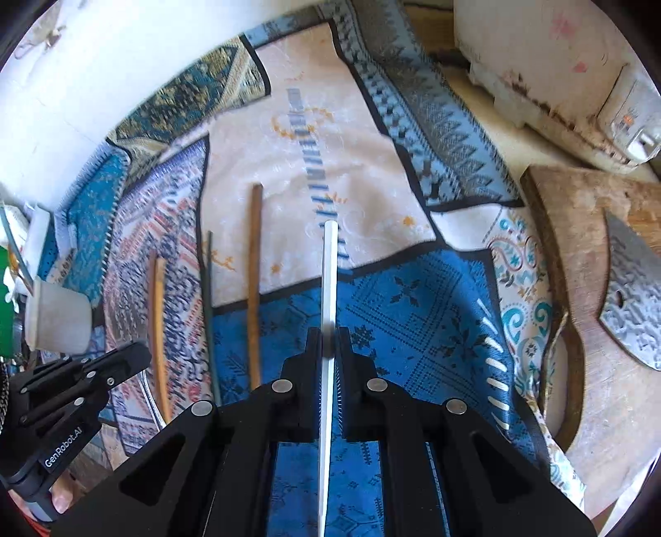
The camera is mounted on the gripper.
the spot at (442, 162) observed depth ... 15.3 cm.
